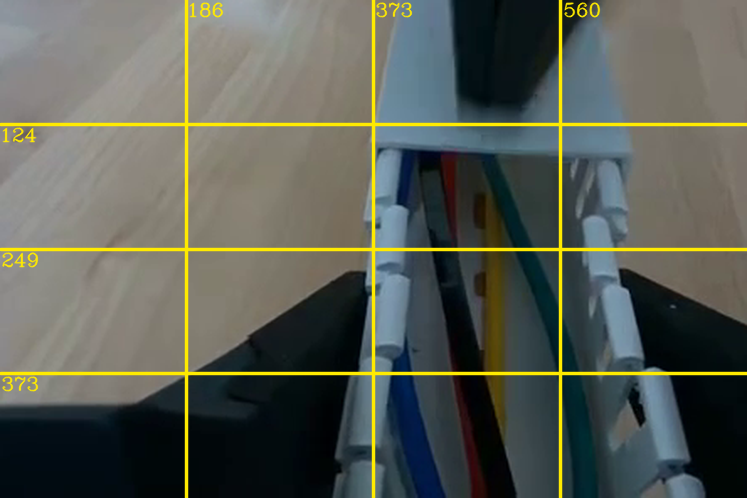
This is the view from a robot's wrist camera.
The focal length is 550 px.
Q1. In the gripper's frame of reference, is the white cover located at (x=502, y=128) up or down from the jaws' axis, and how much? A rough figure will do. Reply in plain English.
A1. Approximately 34 mm up.

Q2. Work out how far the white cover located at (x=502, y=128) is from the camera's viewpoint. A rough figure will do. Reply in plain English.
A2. It's 98 mm away.

